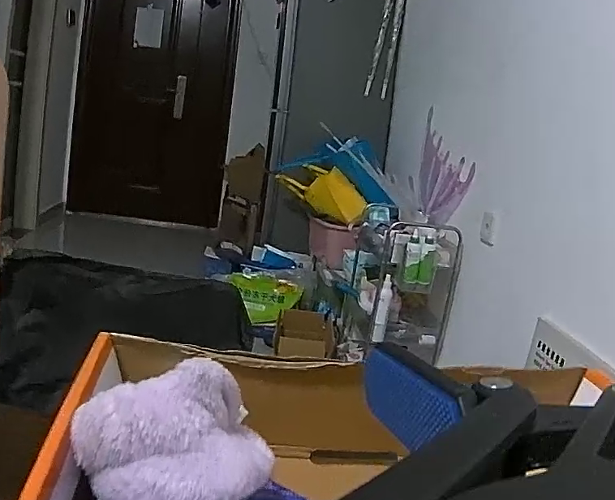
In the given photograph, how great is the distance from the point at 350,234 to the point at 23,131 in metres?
2.339

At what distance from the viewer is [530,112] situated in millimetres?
1507

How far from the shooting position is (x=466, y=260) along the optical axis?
1848mm

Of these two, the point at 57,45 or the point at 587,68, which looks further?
the point at 57,45

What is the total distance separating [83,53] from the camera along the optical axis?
4.143 meters

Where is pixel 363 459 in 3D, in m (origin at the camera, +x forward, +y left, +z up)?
(0.375, -0.040, -0.134)

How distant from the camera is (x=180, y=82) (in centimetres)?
431.7

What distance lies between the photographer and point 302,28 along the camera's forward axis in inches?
105.30

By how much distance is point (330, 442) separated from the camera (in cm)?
36.9

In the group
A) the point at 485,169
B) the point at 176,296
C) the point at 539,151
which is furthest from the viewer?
the point at 485,169

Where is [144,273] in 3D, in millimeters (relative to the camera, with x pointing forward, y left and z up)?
(1066, 293, -45)

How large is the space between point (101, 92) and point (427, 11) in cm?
278.0

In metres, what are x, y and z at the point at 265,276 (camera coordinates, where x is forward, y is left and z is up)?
(2.555, 0.174, -0.110)

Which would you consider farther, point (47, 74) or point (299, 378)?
point (47, 74)

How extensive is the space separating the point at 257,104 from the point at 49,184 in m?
1.647

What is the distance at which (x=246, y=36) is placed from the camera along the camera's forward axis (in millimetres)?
4305

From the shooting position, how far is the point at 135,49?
420.4 centimetres

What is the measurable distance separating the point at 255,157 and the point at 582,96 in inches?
122.20

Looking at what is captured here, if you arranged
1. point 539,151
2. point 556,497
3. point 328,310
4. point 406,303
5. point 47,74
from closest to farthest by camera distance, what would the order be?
point 556,497 → point 539,151 → point 406,303 → point 328,310 → point 47,74

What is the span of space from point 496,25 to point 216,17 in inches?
118.65

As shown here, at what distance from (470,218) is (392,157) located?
3.229 feet

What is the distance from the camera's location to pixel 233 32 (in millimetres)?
4288

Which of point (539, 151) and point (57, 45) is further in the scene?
point (57, 45)
